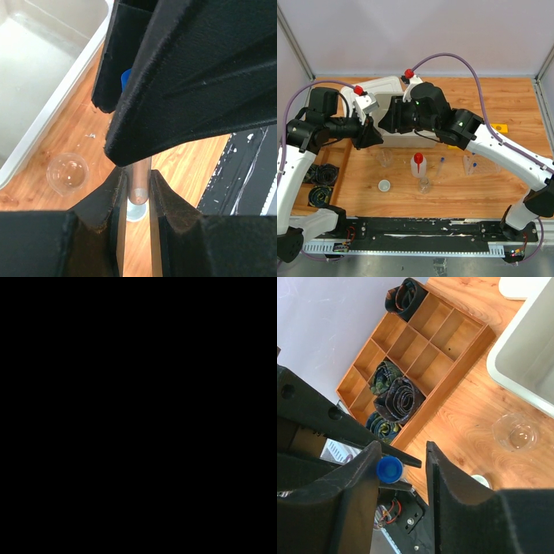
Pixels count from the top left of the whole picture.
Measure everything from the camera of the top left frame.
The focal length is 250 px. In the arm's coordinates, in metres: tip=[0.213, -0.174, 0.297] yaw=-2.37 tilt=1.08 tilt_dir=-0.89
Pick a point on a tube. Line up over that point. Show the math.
Tube: pixel (139, 187)
Spot straight below the gripper: (138, 172)
Offset right in the picture ≈ -0.002 m
Offset up in the picture ≈ -0.009 m
Picture right, in the arm's axes = (cos(yaw), sin(yaw)) = (cos(-2.37), sin(-2.37)) = (-0.717, -0.697)
Picture up, in the arm's axes = (-sin(yaw), cos(yaw)) = (0.697, -0.717)
Move = offset right × picture right + offset up × picture up = -0.002 × (-0.717, -0.697) + (-0.009) × (0.697, -0.717) = (-0.005, 0.008) m
Goal = tip + move = (0.213, -0.174) + (-0.005, 0.008) = (0.208, -0.166) m
Distance to move = √((-0.005)² + 0.008²) = 0.009 m
Already lined up (within 0.02 m)? 0.009 < 0.02, so yes
